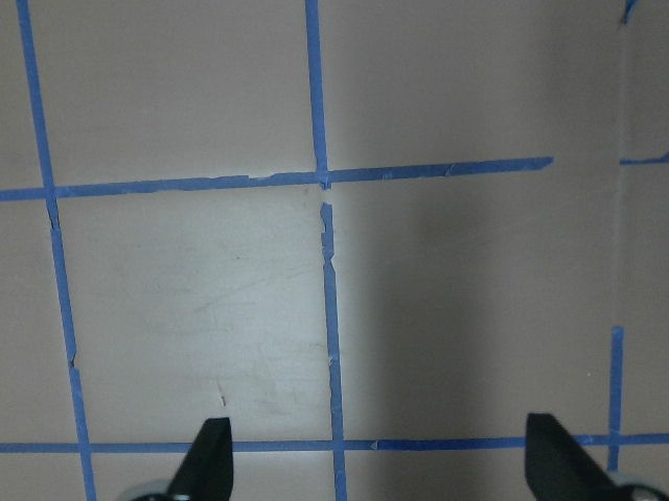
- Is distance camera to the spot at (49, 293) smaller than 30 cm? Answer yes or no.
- No
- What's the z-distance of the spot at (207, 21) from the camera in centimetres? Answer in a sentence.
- Looking through the camera, the spot at (207, 21) is about 39.2 cm away.
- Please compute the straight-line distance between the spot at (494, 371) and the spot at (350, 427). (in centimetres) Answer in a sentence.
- The vector from the spot at (494, 371) to the spot at (350, 427) has a length of 13.7 cm.
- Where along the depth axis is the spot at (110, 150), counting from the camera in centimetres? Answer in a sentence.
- In camera coordinates, the spot at (110, 150) has a depth of 41.4 cm.
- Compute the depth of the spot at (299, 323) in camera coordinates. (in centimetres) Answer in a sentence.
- Seen from the camera, the spot at (299, 323) lies at a depth of 42.6 cm.
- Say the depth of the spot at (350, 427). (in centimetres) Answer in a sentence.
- The spot at (350, 427) has a depth from the camera of 43.8 cm.
